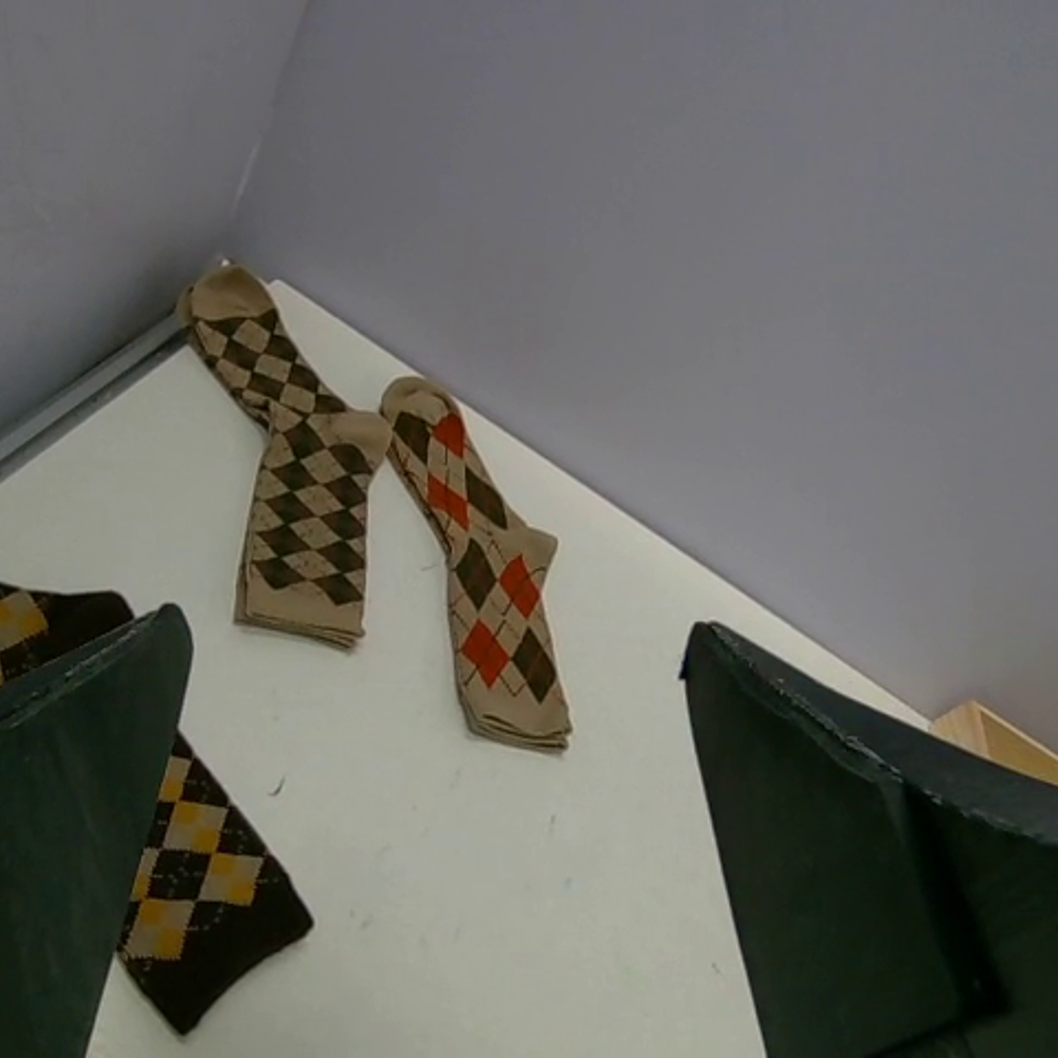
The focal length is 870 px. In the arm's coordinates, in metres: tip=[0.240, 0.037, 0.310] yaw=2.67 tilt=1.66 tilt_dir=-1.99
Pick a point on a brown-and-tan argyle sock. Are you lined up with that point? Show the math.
Brown-and-tan argyle sock: at (305, 541)
Going straight down, the gripper lands at: (95, 1052)
Offset right in the picture: about 0.036 m
Offset up in the picture: about 0.288 m
Picture right, in the arm's axes = (cos(yaw), sin(yaw)) = (cos(2.67), sin(2.67)) = (-0.891, 0.454)
Picture up, in the arm's axes = (-sin(yaw), cos(yaw)) = (-0.454, -0.891)
Move = offset right * picture right + offset up * picture up = 0.036 * (-0.891, 0.454) + 0.288 * (-0.454, -0.891) = (-0.163, -0.240) m
Goal = tip + move = (0.240, 0.037) + (-0.163, -0.240) = (0.077, -0.203) m
Distance to move = sqrt((-0.163)^2 + (-0.240)^2) = 0.290 m
Lined up (within 0.02 m)? 0.290 >= 0.02, so no
